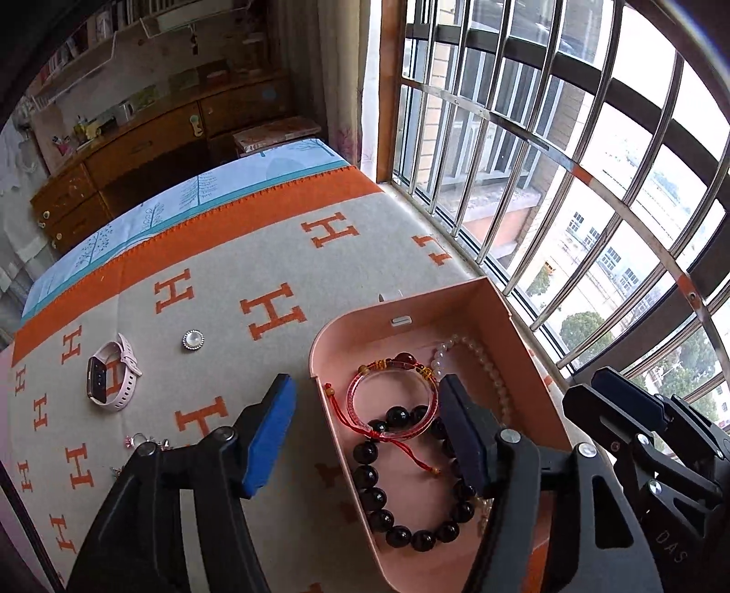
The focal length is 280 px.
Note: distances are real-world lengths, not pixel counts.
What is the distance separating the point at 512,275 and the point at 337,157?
48.6 centimetres

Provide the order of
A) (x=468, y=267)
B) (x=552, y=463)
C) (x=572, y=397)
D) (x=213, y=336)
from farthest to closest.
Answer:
(x=468, y=267), (x=213, y=336), (x=572, y=397), (x=552, y=463)

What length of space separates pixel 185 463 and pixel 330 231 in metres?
0.251

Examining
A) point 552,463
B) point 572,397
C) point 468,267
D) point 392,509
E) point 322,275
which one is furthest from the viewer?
point 468,267

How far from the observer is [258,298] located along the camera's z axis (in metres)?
0.232

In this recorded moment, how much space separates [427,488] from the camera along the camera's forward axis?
0.148 meters

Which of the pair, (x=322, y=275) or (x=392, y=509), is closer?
(x=392, y=509)

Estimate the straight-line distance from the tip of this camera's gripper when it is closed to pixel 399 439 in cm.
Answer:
5.1

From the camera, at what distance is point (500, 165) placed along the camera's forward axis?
541mm

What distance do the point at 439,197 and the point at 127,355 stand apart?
84.8cm

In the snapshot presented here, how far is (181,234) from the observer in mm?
282

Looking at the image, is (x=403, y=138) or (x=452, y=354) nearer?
(x=452, y=354)

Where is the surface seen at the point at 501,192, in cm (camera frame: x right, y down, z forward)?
(33.5, -28.3, 58.0)

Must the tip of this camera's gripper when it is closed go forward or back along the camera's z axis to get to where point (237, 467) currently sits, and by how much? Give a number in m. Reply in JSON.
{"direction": "back", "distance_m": 0.067}

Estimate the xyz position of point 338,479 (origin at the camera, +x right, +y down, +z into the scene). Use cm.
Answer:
(-1.6, 10.9, 15.5)

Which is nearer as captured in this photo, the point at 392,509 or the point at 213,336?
the point at 392,509

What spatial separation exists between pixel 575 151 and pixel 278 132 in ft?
2.524

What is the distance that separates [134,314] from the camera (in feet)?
0.718

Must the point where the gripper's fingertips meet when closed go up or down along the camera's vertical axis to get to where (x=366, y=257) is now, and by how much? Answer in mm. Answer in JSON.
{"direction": "up", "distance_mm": 83}

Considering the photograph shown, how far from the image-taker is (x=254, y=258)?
25.8cm

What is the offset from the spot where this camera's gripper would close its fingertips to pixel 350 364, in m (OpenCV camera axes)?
(-0.009, 0.004, 0.061)

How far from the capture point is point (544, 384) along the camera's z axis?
14.2 centimetres

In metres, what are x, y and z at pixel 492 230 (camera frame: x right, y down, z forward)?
(0.316, -0.192, 0.616)

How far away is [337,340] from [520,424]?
0.142m

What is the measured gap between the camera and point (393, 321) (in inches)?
7.40

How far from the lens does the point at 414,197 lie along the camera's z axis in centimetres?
88.4

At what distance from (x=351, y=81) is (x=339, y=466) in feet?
2.261
